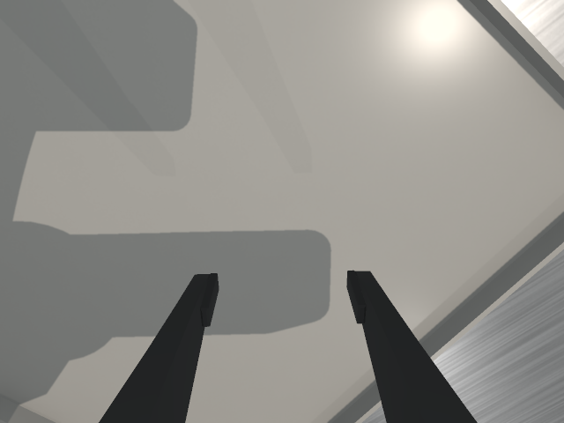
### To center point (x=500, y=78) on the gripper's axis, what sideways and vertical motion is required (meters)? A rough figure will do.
right: 0.06 / up: 0.05

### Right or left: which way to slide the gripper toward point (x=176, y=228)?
left

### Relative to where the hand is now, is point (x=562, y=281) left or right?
right

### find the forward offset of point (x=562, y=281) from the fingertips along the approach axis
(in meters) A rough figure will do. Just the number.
0.03

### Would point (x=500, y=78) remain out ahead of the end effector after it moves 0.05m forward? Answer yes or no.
No.

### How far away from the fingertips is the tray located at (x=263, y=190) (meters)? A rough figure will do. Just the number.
0.03

